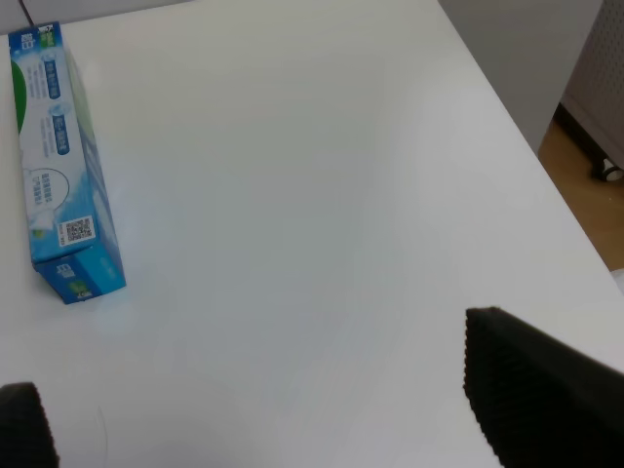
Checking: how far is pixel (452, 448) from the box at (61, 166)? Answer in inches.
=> ~11.1 inches
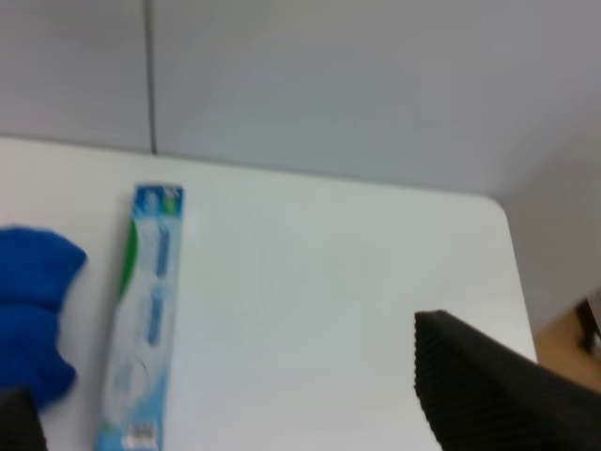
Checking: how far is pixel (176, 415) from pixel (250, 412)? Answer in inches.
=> ~2.1 inches
